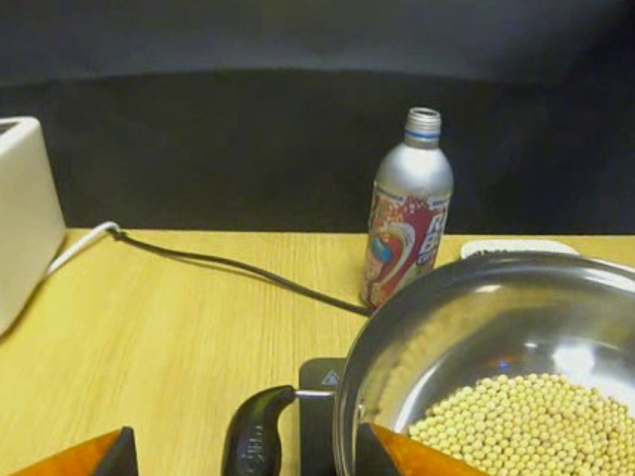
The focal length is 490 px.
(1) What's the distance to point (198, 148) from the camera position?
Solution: That's 56.5 centimeters.
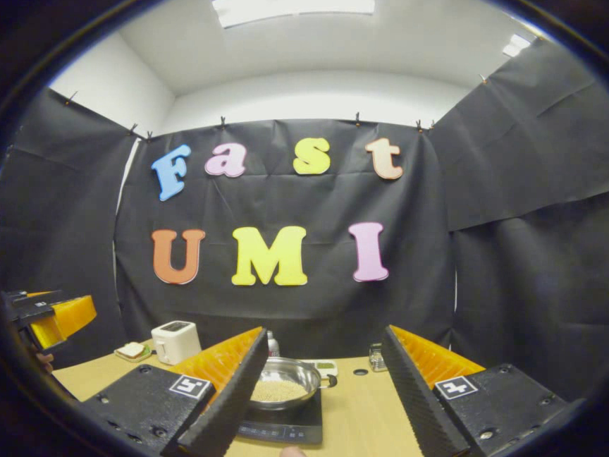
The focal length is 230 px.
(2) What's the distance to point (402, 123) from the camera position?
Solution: That's 129.6 centimeters.
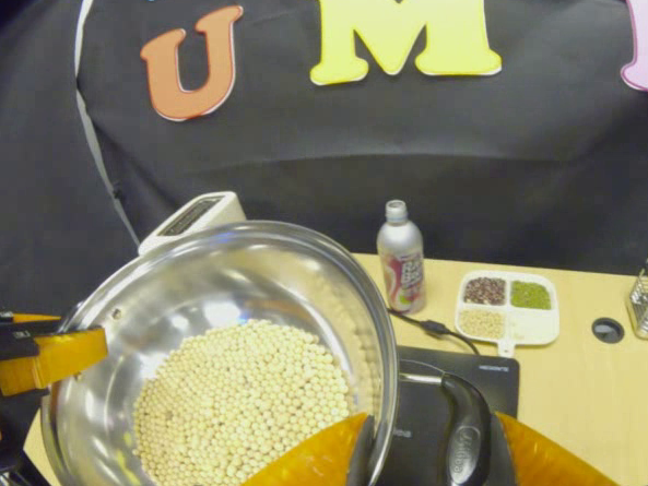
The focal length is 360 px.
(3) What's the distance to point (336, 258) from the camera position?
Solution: That's 20.7 centimeters.
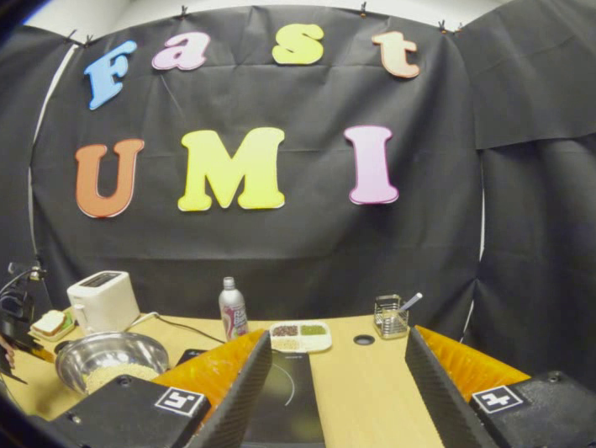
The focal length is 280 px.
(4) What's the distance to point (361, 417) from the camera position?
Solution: That's 32.2 centimeters.
